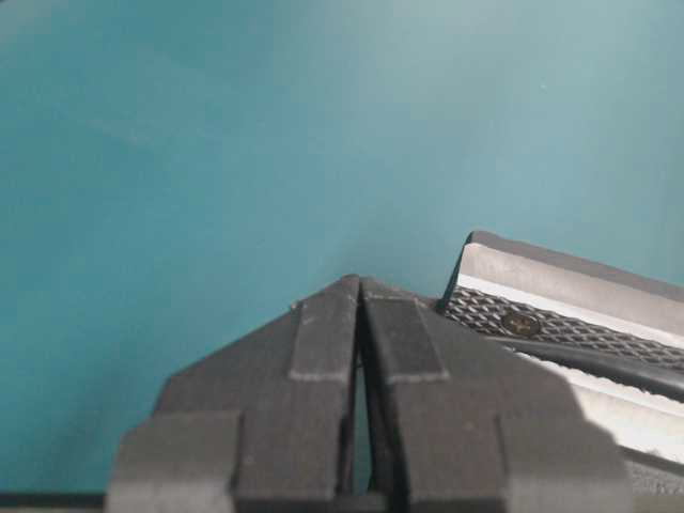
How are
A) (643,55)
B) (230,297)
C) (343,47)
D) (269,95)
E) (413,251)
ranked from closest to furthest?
(230,297), (413,251), (269,95), (343,47), (643,55)

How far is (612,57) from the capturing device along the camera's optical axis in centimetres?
35.1

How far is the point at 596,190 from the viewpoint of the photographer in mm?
289

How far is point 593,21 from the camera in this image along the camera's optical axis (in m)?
0.369

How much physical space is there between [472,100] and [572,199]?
6.8 cm

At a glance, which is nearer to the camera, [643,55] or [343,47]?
[343,47]

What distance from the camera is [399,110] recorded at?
307mm

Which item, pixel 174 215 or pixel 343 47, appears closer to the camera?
pixel 174 215

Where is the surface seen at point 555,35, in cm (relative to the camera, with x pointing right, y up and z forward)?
(11.9, 11.4, 35.7)

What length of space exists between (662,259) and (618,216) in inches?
0.97

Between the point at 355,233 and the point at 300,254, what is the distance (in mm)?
23

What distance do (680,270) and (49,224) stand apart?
0.242 meters

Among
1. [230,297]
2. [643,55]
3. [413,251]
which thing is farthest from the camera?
[643,55]

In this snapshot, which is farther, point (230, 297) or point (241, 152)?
point (241, 152)

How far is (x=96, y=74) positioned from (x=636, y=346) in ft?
0.863

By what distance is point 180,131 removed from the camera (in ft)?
0.939

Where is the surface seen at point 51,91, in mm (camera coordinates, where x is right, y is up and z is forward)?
(-120, 70, 293)

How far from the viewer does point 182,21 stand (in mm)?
331

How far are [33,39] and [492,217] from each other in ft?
0.729

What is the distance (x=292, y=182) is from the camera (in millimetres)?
275

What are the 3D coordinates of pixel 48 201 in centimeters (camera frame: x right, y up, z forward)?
(-10.6, 1.9, 25.6)

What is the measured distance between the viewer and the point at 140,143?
280mm

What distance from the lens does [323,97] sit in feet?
1.009
